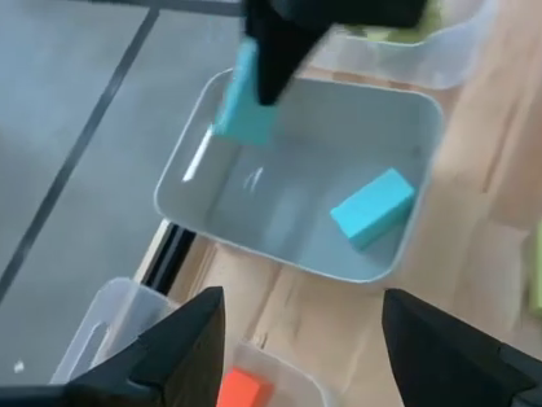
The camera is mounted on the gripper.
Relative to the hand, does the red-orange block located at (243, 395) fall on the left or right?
left
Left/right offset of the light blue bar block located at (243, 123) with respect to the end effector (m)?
0.03 m to the left
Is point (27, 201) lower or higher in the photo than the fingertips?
higher
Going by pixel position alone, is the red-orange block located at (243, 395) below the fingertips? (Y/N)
Y
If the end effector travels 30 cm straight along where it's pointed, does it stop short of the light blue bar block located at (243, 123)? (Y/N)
N
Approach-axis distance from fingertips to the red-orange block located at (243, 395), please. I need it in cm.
about 15 cm
